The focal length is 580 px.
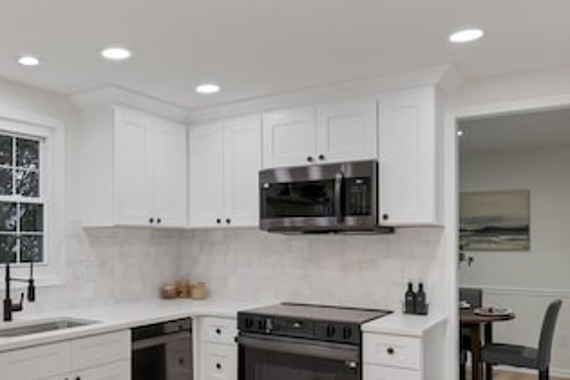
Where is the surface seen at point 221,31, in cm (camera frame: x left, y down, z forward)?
(31, -75, 285)

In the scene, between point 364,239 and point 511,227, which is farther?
point 511,227

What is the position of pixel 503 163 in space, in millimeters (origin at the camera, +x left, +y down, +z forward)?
(-2272, -244, 6896)

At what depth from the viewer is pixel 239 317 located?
3668 millimetres

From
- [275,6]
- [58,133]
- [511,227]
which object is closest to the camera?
[275,6]

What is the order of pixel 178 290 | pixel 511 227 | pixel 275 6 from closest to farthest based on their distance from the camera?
pixel 275 6 < pixel 178 290 < pixel 511 227

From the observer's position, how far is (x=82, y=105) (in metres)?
3.86

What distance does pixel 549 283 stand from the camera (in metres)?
6.55

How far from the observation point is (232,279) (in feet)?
15.0

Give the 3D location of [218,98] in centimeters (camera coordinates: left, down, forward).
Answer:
(48, -63, 412)

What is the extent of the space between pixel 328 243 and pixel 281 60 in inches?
57.2

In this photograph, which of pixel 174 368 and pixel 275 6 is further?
pixel 174 368

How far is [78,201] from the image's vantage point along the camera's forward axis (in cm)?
381

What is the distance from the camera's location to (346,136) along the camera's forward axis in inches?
154

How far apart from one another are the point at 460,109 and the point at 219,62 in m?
1.58

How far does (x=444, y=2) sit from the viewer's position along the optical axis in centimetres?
270

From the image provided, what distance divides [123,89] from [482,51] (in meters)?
2.05

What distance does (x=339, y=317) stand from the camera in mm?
3573

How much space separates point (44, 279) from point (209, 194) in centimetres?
139

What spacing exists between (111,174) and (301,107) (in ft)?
4.42

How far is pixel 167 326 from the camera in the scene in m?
3.57

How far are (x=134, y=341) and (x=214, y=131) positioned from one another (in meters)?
1.75

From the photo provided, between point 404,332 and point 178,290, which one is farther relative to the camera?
point 178,290
